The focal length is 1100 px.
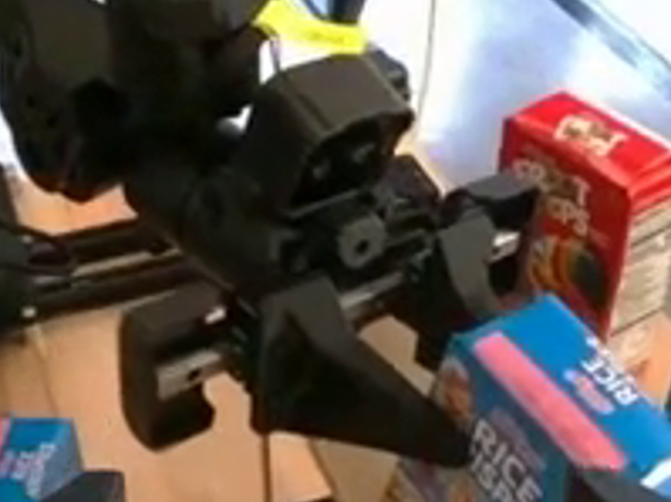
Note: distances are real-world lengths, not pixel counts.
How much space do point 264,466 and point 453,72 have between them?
2.321m

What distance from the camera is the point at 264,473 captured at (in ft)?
2.189

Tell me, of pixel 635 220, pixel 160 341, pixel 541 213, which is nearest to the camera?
pixel 160 341

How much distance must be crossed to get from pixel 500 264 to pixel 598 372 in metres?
0.141

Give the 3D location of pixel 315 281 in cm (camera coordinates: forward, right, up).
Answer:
(36.9, -0.7, -1.1)

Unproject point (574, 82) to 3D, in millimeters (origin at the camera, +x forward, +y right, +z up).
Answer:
(2848, 597, 420)

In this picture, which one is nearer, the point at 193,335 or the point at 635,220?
the point at 193,335

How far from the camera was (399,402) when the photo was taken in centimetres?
35.3

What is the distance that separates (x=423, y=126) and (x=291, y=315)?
92.81 inches

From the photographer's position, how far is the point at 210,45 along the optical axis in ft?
1.329

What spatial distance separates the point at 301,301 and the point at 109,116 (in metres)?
0.148

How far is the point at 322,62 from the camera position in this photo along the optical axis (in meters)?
0.383

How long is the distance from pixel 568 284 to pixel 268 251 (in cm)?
16.8

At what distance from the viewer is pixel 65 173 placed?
0.471 metres

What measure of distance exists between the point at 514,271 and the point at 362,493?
0.114m

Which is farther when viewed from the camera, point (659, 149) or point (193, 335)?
point (659, 149)

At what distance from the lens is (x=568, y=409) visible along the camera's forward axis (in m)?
0.308

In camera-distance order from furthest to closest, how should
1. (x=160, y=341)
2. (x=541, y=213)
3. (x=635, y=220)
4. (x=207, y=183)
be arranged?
(x=541, y=213), (x=635, y=220), (x=207, y=183), (x=160, y=341)

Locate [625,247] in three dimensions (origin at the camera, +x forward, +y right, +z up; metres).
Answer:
(0.465, 0.119, 0.001)

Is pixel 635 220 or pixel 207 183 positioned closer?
pixel 207 183

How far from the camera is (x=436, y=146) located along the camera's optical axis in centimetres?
259.6

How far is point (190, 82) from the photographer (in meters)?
0.410

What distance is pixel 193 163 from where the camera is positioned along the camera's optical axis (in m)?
0.435
